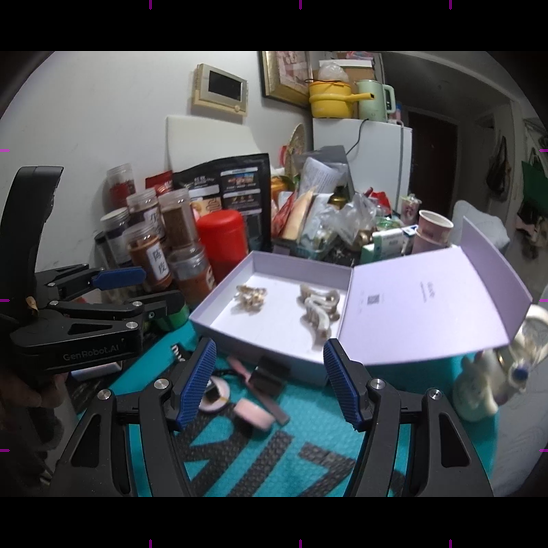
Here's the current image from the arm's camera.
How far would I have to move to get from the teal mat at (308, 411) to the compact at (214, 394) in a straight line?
It comes to 12.3 centimeters.
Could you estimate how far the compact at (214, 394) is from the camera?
The compact at (214, 394) sits about 23.7 centimeters away.
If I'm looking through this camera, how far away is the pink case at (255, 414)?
It's about 19.6 centimeters away.
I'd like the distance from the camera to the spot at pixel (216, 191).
Looks like 44.8 centimeters.
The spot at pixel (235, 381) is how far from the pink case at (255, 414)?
About 9.1 centimeters, straight-line.
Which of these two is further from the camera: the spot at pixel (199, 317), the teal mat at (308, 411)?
The spot at pixel (199, 317) is further.
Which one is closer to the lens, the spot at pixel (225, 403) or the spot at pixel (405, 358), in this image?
The spot at pixel (405, 358) is closest.
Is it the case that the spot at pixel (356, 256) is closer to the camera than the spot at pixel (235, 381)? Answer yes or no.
no
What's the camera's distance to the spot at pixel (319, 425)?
The spot at pixel (319, 425) sits about 21.8 centimeters away.
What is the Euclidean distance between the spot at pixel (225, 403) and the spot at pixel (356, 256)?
Around 49.1 centimeters.
